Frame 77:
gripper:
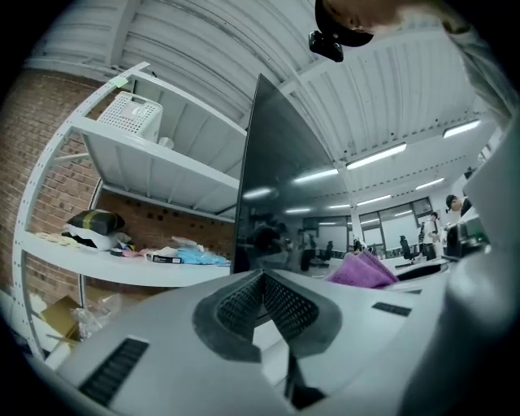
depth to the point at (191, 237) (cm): 96.6
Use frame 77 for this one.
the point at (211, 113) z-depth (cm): 58.1
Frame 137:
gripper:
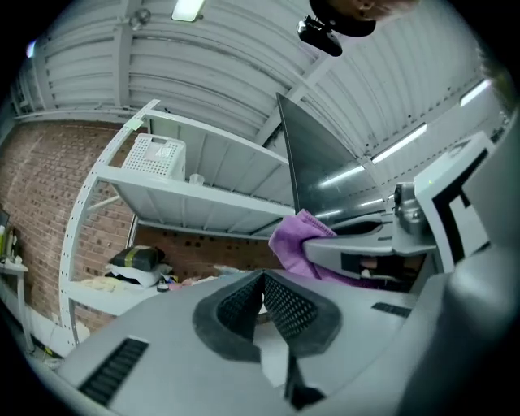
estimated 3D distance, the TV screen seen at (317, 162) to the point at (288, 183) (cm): 88.0
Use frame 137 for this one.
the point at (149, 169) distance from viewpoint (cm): 37.6
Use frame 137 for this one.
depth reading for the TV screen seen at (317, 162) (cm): 26.2
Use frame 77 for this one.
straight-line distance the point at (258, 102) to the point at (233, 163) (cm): 85.2
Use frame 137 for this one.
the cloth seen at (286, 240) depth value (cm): 15.2
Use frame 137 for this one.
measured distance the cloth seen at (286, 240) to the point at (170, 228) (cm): 97.2
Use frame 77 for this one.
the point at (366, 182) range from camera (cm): 287.9
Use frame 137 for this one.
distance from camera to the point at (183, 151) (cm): 50.3
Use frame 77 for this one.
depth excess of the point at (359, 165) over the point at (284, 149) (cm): 148.1
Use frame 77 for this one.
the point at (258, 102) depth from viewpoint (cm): 24.6
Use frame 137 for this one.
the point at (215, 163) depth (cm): 85.3
